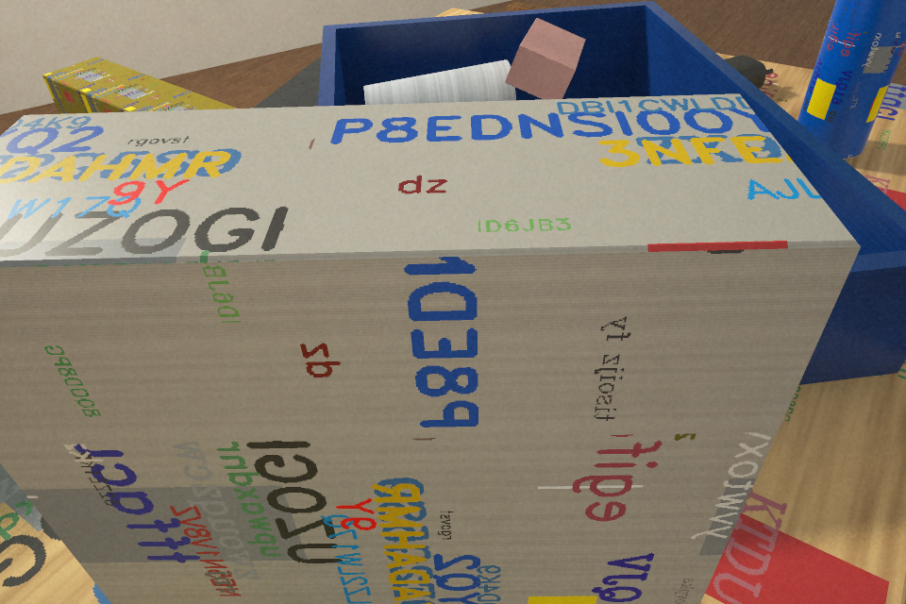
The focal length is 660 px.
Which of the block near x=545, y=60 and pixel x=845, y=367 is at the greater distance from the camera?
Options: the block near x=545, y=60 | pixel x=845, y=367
the block near x=545, y=60
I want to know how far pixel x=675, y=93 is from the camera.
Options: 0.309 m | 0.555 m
0.555 m
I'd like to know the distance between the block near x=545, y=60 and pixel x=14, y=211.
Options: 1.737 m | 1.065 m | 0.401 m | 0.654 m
0.401 m
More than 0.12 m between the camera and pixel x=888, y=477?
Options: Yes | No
Yes
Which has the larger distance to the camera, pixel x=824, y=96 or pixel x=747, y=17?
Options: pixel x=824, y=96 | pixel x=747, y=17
pixel x=747, y=17
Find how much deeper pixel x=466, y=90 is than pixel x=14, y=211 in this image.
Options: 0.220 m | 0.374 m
0.374 m
